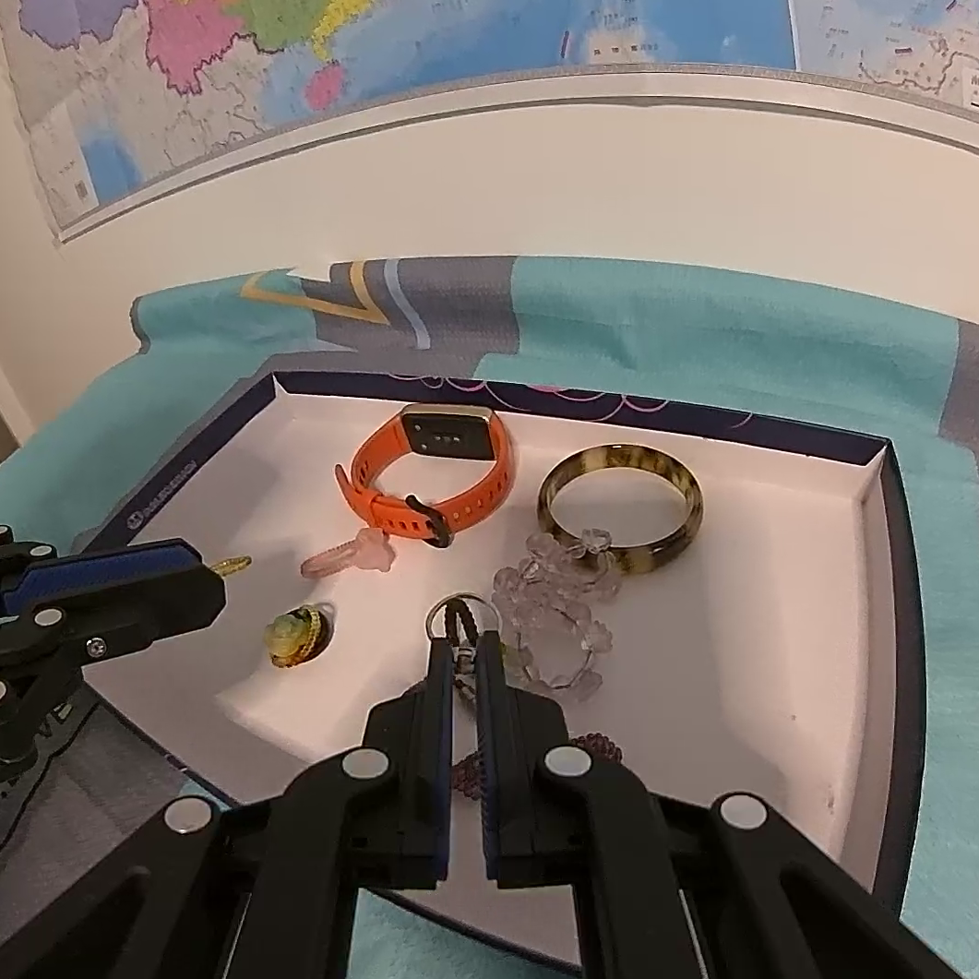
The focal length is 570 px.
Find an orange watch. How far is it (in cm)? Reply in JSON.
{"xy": [453, 432], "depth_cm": 23.7}
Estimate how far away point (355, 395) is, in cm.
27.4
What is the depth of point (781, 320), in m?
0.242
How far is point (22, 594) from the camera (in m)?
0.116
